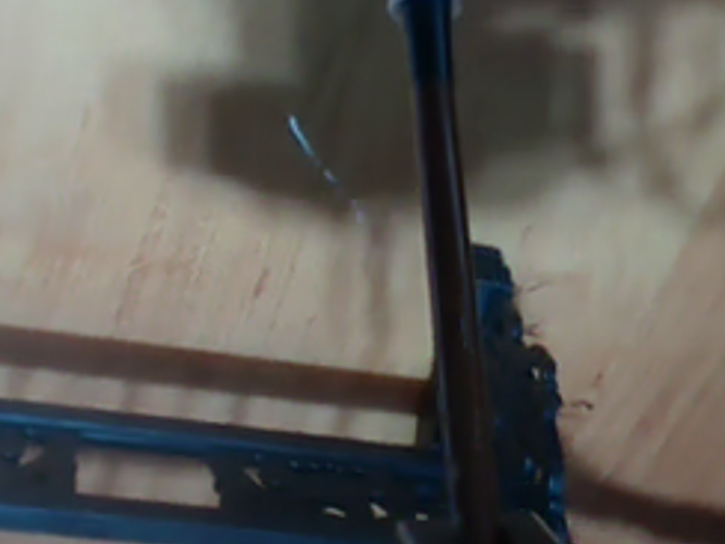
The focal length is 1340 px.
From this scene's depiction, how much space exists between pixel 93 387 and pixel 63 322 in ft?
0.10

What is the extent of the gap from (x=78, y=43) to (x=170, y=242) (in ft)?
0.26

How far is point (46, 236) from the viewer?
0.46m

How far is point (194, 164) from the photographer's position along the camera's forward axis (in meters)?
0.46

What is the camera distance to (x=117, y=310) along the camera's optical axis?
0.47 metres

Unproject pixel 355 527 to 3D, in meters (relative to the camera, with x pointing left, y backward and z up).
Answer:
(0.002, -0.396, -0.075)

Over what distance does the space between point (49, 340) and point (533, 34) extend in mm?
200

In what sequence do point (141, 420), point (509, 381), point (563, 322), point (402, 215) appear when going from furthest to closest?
point (563, 322), point (402, 215), point (509, 381), point (141, 420)

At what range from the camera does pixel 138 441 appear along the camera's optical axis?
40.9 centimetres

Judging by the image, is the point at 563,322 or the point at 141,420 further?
the point at 563,322

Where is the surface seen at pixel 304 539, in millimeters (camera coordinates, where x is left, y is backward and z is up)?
(17, -384, -76)

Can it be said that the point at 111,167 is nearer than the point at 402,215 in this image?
Yes

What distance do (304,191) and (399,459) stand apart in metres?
0.10

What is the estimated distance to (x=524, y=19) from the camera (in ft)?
1.52

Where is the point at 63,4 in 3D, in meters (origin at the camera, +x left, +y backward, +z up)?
(0.096, -0.424, 0.086)

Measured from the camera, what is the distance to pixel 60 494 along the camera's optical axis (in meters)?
0.37

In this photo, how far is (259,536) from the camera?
38.0cm

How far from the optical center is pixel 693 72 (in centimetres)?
48.5

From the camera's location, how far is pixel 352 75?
1.499 ft

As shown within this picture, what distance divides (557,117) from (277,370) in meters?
0.14

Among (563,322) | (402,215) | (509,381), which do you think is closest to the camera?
(509,381)

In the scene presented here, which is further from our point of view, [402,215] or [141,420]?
[402,215]

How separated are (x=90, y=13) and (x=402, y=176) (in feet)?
0.41
